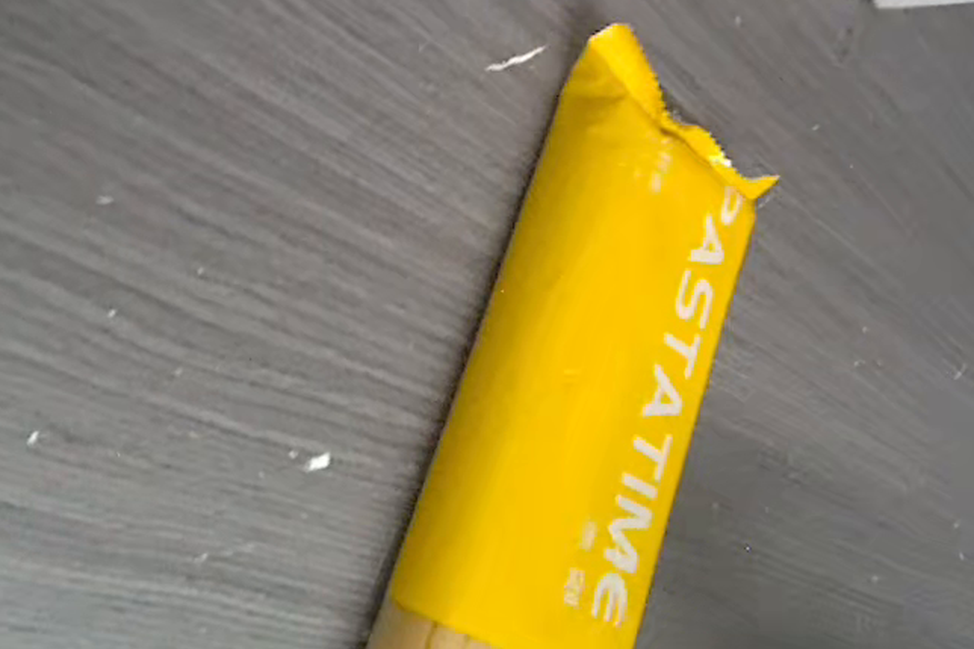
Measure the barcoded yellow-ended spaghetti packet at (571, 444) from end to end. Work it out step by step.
Real size ≈ 13.8 cm
Edges: (500, 648), (684, 123)
Size in pixels = √((684 - 500)² + (648 - 123)²) = 556 px
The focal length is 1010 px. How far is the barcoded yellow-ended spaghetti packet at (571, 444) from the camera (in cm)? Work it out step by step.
Distance = focal length × real size / size in pixels = 1010 × 13.8 / 556 = 25.1 cm
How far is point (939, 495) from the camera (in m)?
0.484
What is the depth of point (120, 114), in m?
0.209
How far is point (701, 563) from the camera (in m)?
0.357
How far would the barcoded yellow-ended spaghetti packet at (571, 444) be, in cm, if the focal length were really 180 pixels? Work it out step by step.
Distance = focal length × real size / size in pixels = 180 × 13.8 / 556 = 4.5 cm
